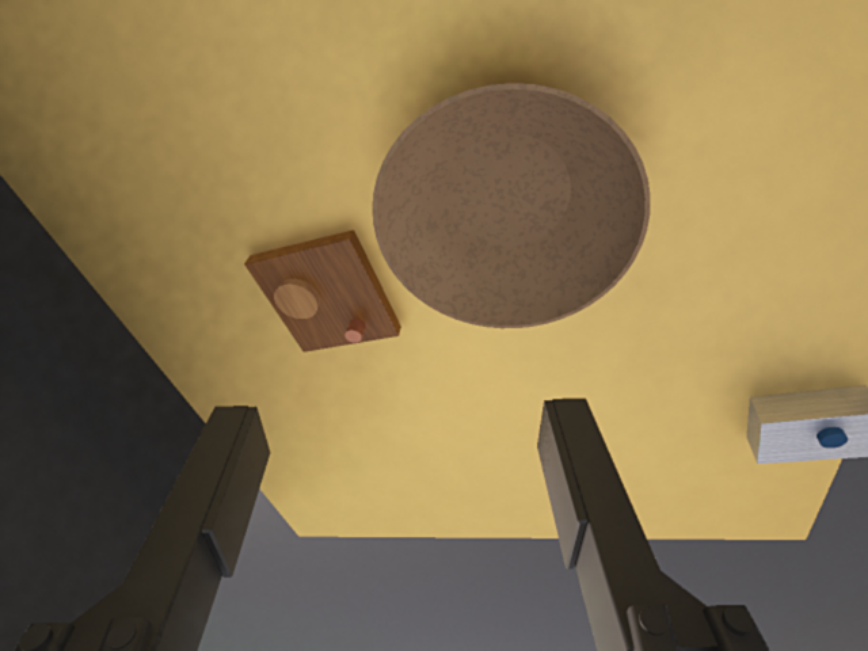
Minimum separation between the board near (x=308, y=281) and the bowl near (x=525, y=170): 5 centimetres
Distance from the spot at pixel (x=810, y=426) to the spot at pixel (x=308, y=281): 40 centimetres
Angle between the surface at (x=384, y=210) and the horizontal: 63°
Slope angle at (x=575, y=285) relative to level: 52°
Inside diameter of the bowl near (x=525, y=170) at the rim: 15 centimetres
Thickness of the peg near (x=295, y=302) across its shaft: 3 centimetres
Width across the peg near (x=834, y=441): 2 centimetres
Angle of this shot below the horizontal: 48°
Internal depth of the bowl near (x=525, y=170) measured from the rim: 4 centimetres
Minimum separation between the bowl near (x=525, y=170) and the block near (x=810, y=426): 20 centimetres
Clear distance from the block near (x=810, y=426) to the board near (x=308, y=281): 29 centimetres
